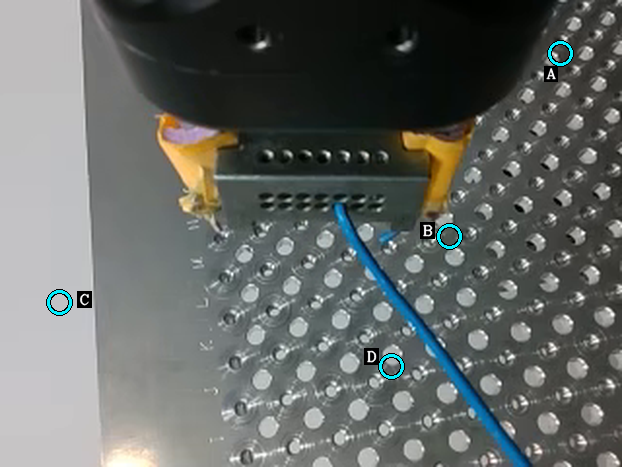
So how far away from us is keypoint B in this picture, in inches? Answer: about 12.3in
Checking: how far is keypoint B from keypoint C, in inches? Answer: about 8.4in
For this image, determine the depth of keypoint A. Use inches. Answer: about 13.8in
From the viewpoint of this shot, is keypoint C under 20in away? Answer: yes
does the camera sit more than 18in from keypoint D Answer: no
